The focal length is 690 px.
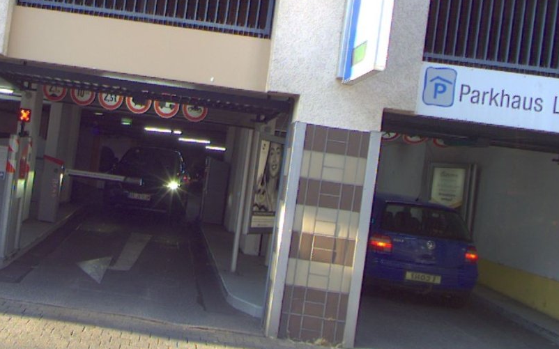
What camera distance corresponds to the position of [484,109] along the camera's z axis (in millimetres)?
7195

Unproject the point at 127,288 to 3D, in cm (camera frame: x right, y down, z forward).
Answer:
(-180, 130, 799)

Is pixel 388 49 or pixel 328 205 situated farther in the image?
pixel 328 205

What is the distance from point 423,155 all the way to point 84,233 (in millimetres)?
6704

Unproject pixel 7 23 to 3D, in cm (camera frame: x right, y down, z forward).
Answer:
(-263, -142, 631)

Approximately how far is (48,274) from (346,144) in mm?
3885

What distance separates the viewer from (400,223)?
37.6 ft

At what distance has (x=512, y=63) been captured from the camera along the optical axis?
8795mm

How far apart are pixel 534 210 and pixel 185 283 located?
5.39 metres

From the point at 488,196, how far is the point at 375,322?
4.81m

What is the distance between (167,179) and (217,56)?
9.31m

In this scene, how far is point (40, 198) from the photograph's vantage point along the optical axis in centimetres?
1369

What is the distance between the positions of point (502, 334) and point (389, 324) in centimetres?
148

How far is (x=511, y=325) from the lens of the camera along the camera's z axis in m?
9.82

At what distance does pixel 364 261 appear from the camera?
684 cm

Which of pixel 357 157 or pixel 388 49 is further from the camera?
pixel 357 157

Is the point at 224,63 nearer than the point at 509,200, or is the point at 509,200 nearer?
the point at 224,63

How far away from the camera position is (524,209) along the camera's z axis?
11.4 m

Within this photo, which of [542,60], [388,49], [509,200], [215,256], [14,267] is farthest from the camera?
[509,200]

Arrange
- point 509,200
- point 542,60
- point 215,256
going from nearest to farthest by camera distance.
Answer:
point 542,60, point 215,256, point 509,200

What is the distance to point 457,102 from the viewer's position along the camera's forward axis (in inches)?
282

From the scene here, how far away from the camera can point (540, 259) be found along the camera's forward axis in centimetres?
1079

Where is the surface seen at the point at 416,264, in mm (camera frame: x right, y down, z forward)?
(1735, 1138, 9652)
